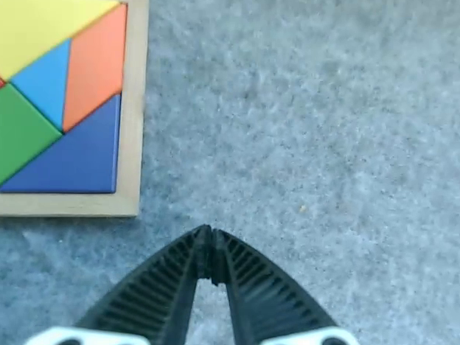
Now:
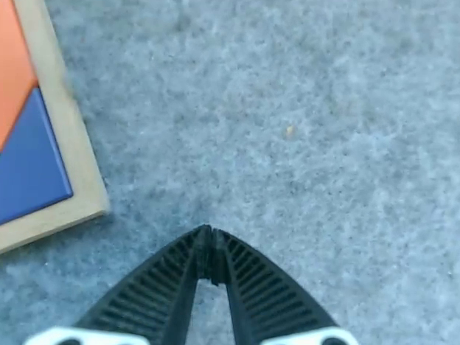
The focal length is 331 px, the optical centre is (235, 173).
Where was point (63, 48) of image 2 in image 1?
[149, 71]
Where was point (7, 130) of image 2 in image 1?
[80, 117]
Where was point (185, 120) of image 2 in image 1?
[225, 167]
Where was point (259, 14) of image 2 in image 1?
[308, 112]
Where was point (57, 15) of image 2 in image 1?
[153, 43]
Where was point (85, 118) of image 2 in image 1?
[145, 133]
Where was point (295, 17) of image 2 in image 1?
[334, 126]
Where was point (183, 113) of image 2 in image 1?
[226, 161]
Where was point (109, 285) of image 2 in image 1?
[111, 281]
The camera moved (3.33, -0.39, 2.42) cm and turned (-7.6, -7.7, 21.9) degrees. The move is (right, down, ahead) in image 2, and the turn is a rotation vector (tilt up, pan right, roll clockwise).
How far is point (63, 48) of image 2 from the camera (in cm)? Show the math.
In image 1: (149, 71)
Lens distortion: small
Without the rotation = (149, 71) rotated by (7.6, 7.7, -21.9) degrees = (151, 58)
Shift in x = 151 - 63 = 88 px
Pixels from centre = 151 - 235 = -84 px
Depth = (focal length · move right - pixels from centre · move ahead) / shift = (331 · 3.33 - (-84) · 2.42) / 88 = (1102.23 - (-203.28)) / 88 = 1305.51 / 88 = 14.8 cm
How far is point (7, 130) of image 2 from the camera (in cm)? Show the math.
In image 1: (80, 117)
Lens distortion: small
Without the rotation = (80, 117) rotated by (7.6, 7.7, -21.9) degrees = (111, 128)
Shift in x = 111 - 7 = 104 px
Pixels from centre = 111 - 235 = -124 px
Depth = (focal length · move right - pixels from centre · move ahead) / shift = (331 · 3.33 - (-124) · 2.42) / 104 = (1102.23 - (-300.08)) / 104 = 1402.31 / 104 = 13.5 cm
